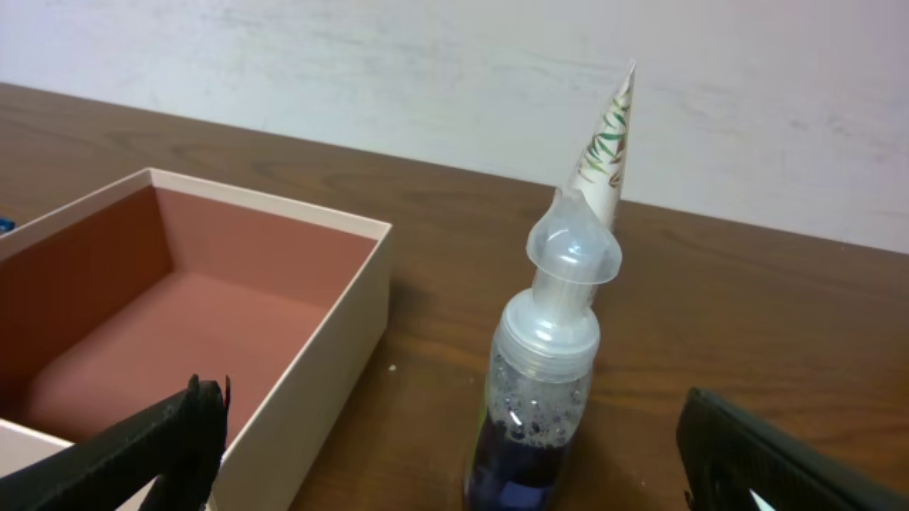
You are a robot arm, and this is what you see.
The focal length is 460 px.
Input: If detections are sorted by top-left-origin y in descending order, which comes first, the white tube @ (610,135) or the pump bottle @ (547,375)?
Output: the pump bottle
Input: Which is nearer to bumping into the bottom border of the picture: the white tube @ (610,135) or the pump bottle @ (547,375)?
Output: the pump bottle
